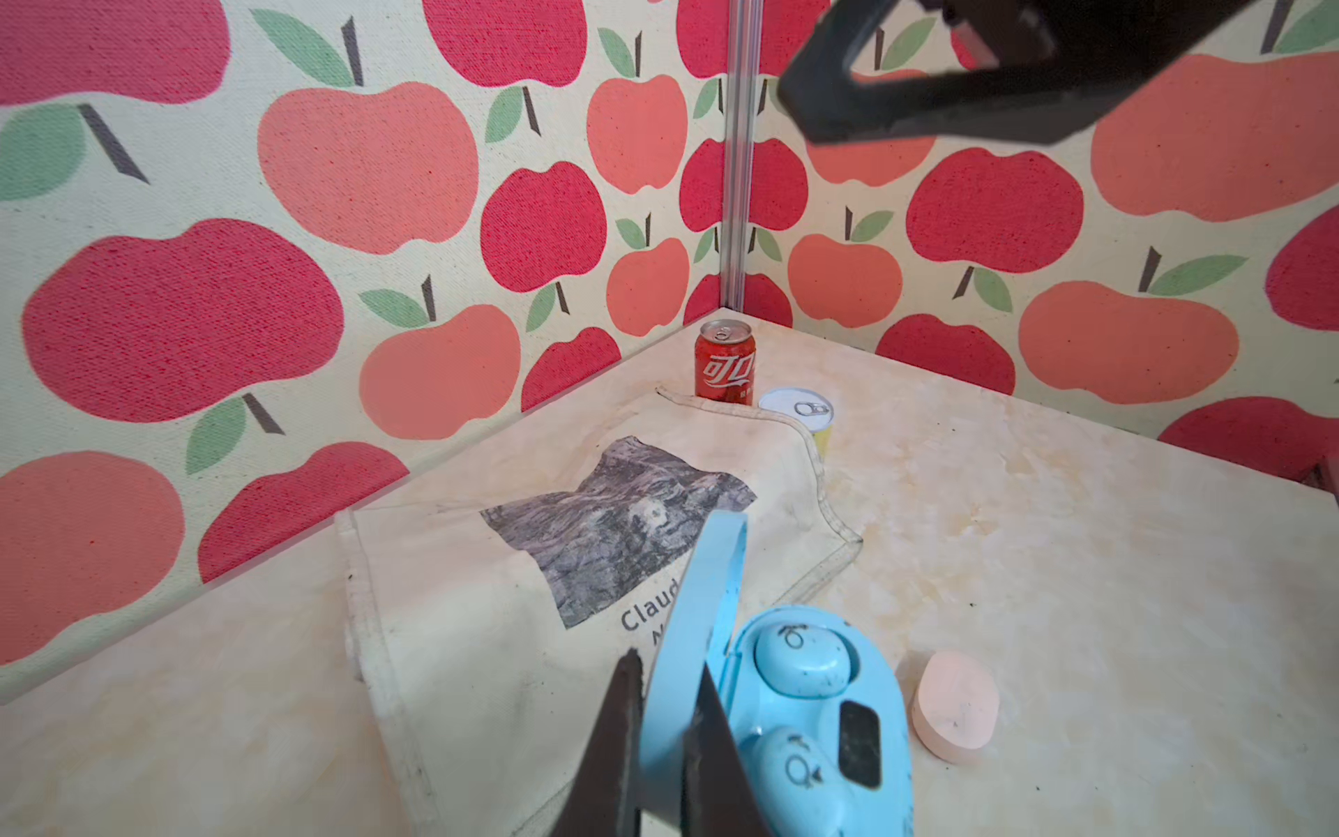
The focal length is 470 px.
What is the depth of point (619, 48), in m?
0.59
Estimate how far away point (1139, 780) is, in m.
0.27
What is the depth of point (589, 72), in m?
0.57
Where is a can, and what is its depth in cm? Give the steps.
Position in the image: (727, 350)
Edges: (723, 401), (726, 320)
Span in pixels = sqrt((726 - 723)^2 + (401 - 320)^2) = 81 px
Actual span ≈ 8.1 cm
Depth = focal length * actual span / span in pixels = 470 * 8.1 / 81 = 47.0 cm
